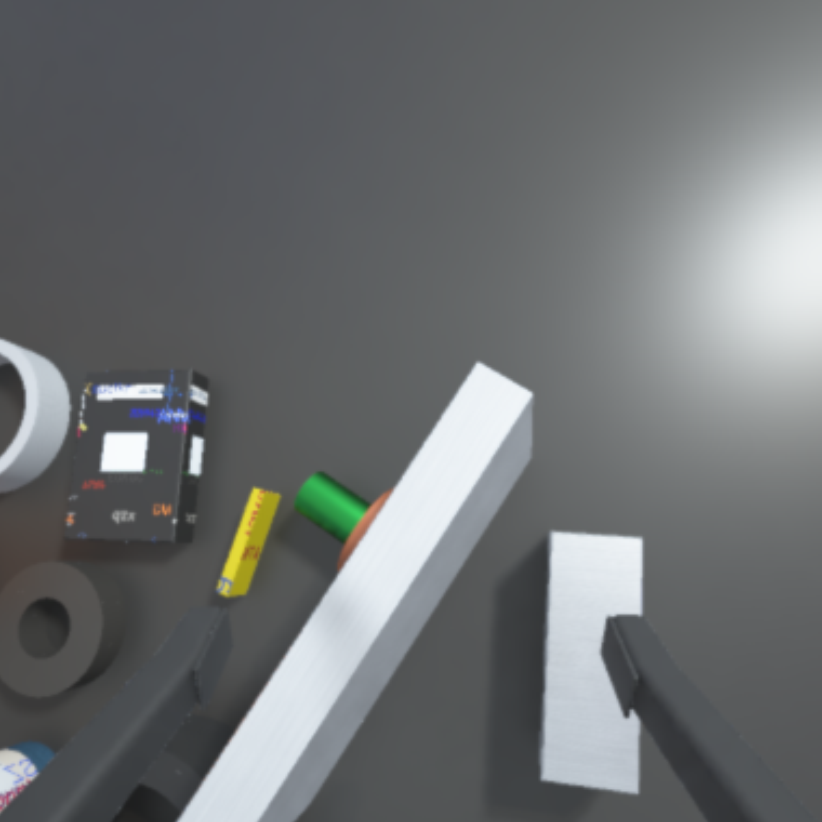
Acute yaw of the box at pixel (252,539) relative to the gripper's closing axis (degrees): 73
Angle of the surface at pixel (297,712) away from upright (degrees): 90
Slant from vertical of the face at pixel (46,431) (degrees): 0
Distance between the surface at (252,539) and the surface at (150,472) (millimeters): 70
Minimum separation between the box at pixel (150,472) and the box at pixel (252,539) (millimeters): 34
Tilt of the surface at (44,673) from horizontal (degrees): 0
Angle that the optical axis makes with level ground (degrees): 72
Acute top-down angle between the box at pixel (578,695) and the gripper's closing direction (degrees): 87
